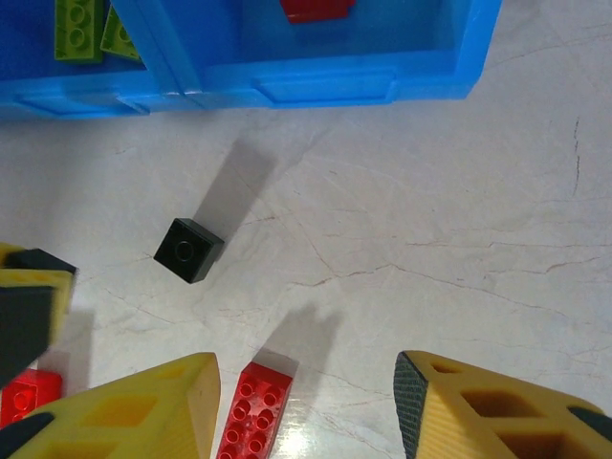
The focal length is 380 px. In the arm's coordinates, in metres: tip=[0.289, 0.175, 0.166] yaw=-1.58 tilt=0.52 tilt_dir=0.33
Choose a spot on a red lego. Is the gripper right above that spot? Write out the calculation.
Red lego: at (262, 391)
Where the gripper would land: (350, 291)
Gap right in the image: about -0.054 m
Gap up in the image: about -0.062 m
Image right, in the arm's axes = (cos(yaw), sin(yaw)) = (cos(-1.58), sin(-1.58)) = (-0.009, -1.000)
Image up, in the arm's axes = (-sin(yaw), cos(yaw)) = (1.000, -0.009)
Move = gap right * image right + gap up * image up = -0.054 * (-0.009, -1.000) + (-0.062) * (1.000, -0.009) = (-0.062, 0.055) m
Goal = tip + move = (0.289, 0.175) + (-0.062, 0.055) = (0.227, 0.230) m
Length of the move = sqrt((-0.062)^2 + 0.055^2) = 0.083 m
Lined up (within 0.02 m)? 0.083 >= 0.02, so no
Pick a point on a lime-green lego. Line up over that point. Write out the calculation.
Lime-green lego: at (79, 18)
Where the gripper would land: (350, 291)
Gap right in the image: about -0.189 m
Gap up in the image: about 0.193 m
Image right, in the arm's axes = (cos(yaw), sin(yaw)) = (cos(-1.58), sin(-1.58)) = (-0.009, -1.000)
Image up, in the arm's axes = (-sin(yaw), cos(yaw)) = (1.000, -0.009)
Move = gap right * image right + gap up * image up = -0.189 * (-0.009, -1.000) + 0.193 * (1.000, -0.009) = (0.195, 0.187) m
Goal = tip + move = (0.289, 0.175) + (0.195, 0.187) = (0.484, 0.362) m
Length of the move = sqrt(0.195^2 + 0.187^2) = 0.270 m
Lined up to begin with (within 0.02 m)? 0.270 >= 0.02, so no
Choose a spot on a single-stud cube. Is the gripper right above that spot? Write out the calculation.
Single-stud cube: at (189, 249)
Where the gripper would land: (350, 291)
Gap right in the image: about -0.100 m
Gap up in the image: about 0.028 m
Image right, in the arm's axes = (cos(yaw), sin(yaw)) = (cos(-1.58), sin(-1.58)) = (-0.009, -1.000)
Image up, in the arm's axes = (-sin(yaw), cos(yaw)) = (1.000, -0.009)
Move = gap right * image right + gap up * image up = -0.100 * (-0.009, -1.000) + 0.028 * (1.000, -0.009) = (0.029, 0.100) m
Goal = tip + move = (0.289, 0.175) + (0.029, 0.100) = (0.318, 0.275) m
Length of the move = sqrt(0.029^2 + 0.100^2) = 0.104 m
Lined up (within 0.02 m)? 0.104 >= 0.02, so no
